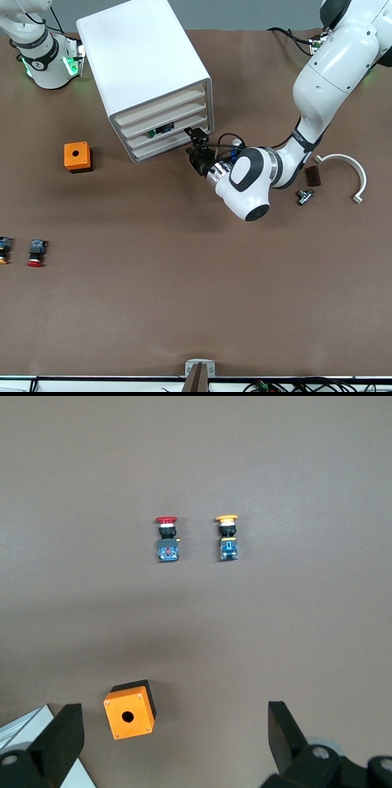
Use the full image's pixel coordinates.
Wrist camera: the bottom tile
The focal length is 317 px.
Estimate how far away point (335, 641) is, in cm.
59.9
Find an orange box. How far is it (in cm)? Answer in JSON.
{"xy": [129, 709], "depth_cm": 56.8}
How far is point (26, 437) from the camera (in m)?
0.56
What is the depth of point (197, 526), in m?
0.57
